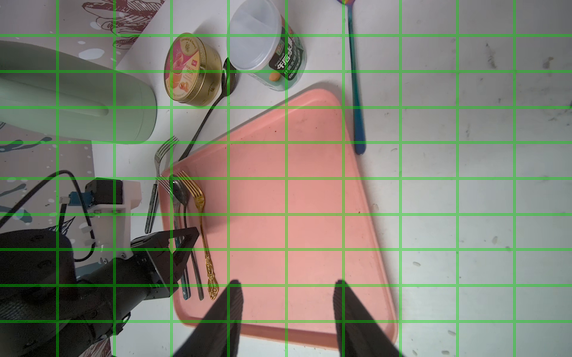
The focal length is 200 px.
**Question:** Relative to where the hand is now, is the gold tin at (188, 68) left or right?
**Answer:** left

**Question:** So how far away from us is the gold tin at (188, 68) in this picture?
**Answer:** roughly 308 millimetres

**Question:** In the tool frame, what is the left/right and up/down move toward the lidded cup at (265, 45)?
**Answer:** left: 23 millimetres and up: 107 millimetres

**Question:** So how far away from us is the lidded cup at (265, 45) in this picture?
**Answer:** roughly 198 millimetres

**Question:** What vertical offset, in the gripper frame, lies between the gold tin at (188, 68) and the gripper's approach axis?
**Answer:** up: 89 millimetres

